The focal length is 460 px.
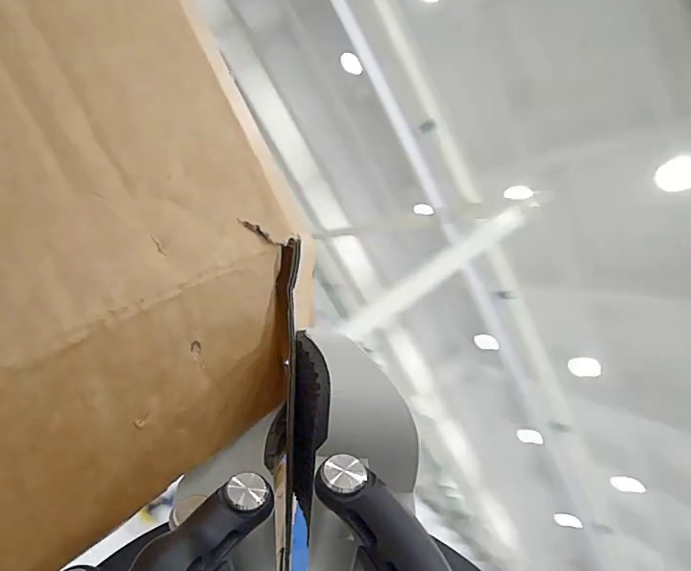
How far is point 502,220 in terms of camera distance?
376.8 cm

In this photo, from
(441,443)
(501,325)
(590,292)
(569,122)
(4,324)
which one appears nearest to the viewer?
(4,324)

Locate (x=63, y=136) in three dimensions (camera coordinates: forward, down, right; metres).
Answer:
(0.083, -0.027, -0.052)

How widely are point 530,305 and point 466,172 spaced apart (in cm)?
141.1

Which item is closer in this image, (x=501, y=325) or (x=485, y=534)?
(x=501, y=325)

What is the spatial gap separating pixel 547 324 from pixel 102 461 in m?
4.822

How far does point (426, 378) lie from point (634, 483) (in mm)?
2574

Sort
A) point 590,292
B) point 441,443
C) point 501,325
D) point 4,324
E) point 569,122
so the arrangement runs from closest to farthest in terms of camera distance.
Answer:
1. point 4,324
2. point 569,122
3. point 590,292
4. point 501,325
5. point 441,443

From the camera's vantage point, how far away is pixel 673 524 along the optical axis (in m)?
4.647

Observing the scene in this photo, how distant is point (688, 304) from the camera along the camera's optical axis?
3.463 metres

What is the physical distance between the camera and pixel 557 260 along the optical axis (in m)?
4.039

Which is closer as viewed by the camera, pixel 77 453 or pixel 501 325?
pixel 77 453

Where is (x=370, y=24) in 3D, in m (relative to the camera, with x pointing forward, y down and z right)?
(3.902, -2.029, 0.155)

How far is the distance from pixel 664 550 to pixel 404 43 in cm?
583.5

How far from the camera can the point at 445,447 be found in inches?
237.20

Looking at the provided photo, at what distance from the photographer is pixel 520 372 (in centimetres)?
479.0

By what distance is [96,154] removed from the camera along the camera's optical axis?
8.6 cm

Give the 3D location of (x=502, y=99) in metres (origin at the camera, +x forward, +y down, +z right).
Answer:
(3.674, -1.360, 1.118)

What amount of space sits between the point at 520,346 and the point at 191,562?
16.331 feet

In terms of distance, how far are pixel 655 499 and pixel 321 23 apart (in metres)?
5.767

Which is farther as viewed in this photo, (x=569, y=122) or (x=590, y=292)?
(x=590, y=292)

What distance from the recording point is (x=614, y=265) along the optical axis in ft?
12.194

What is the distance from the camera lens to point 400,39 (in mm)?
3853
